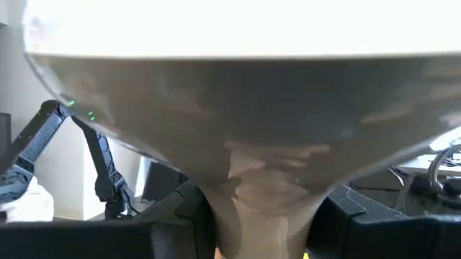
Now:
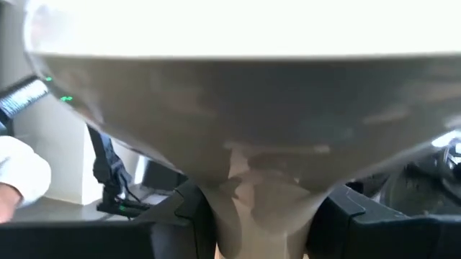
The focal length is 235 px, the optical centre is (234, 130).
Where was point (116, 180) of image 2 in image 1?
[119, 197]
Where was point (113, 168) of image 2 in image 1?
[116, 186]
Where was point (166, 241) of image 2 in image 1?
on the gripper
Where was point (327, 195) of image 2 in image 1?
on the gripper
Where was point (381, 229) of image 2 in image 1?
on the gripper
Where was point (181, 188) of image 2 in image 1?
on the gripper
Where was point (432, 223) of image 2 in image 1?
on the gripper
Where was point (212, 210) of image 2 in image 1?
on the gripper
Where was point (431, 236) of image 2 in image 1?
on the gripper
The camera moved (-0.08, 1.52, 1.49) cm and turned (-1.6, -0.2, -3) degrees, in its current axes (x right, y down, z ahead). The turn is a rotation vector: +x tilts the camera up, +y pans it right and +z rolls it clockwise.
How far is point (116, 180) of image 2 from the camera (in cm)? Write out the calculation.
Same point in image 1: (119, 197)
Lens distortion: small
Without the rotation = (119, 197) rotated by (1.6, 0.2, 3) degrees = (118, 184)
Shift in y = 184 - 180 = 4 px, too small to triangulate
Depth by eye ≈ 61.1 cm
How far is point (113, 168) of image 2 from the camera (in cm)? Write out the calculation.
Same point in image 1: (116, 186)
Lens distortion: small
Without the rotation = (116, 186) rotated by (1.6, 0.2, 3) degrees = (115, 173)
Shift in y = 173 - 168 = 5 px, too small to triangulate
Depth by eye ≈ 60.2 cm
